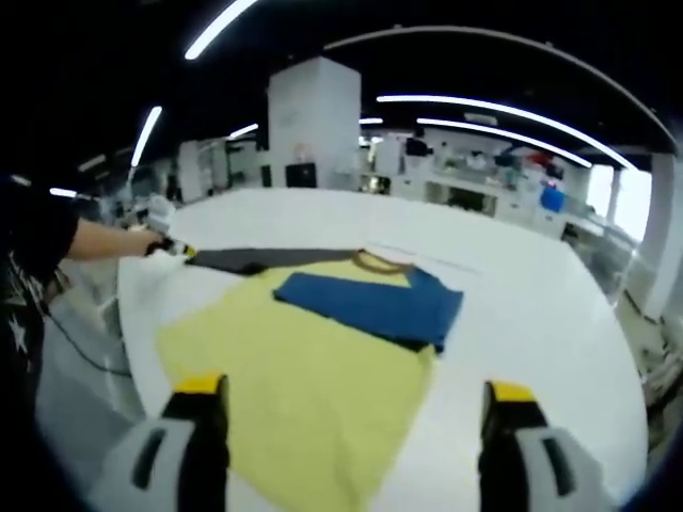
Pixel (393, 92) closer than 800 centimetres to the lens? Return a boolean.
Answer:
True
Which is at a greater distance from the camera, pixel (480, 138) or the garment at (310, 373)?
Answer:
pixel (480, 138)
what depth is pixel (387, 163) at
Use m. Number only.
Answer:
2.296
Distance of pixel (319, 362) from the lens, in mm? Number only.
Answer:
249
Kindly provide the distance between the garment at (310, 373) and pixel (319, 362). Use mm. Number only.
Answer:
20
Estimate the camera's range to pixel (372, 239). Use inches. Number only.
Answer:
23.0
